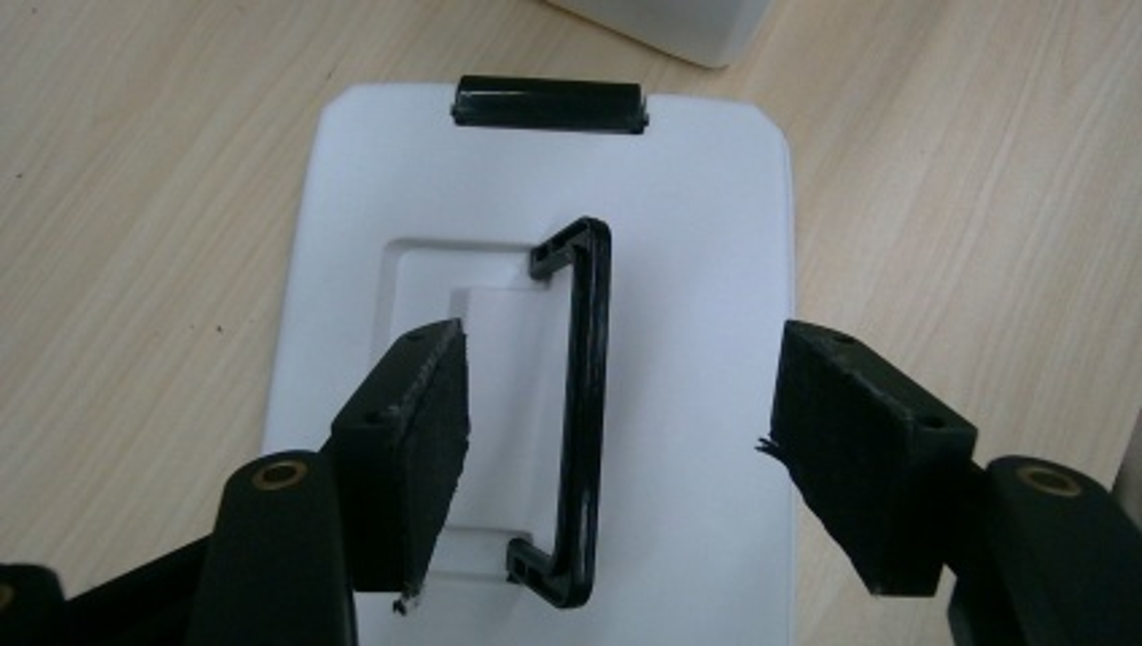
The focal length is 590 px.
What gripper opening do I need for the black latch clip?
=> 1.8 centimeters
how long is the black latch clip
=> 6.7 centimeters
Need depth of the white lid from the camera.
=> 20.2 centimeters
